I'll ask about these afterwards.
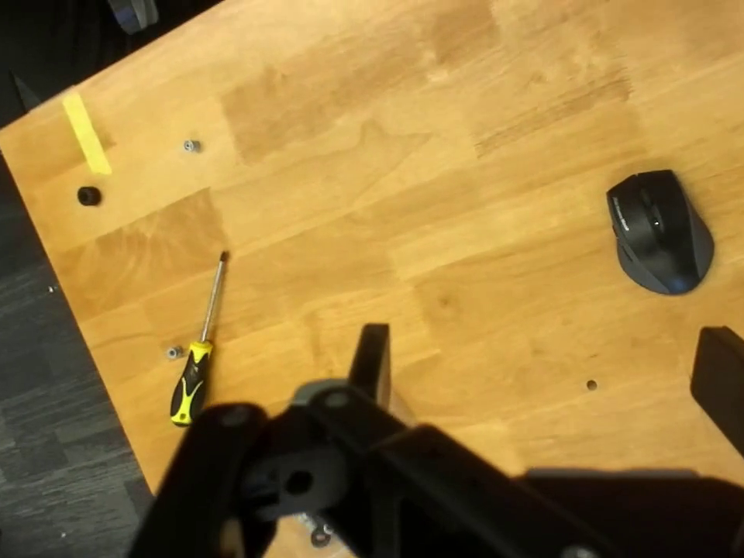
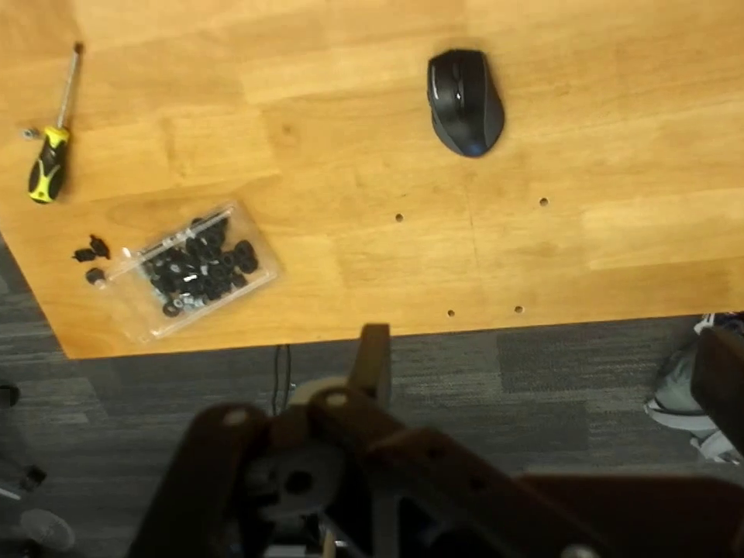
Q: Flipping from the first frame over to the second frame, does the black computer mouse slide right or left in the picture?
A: Left
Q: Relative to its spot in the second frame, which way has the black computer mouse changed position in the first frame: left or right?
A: Right
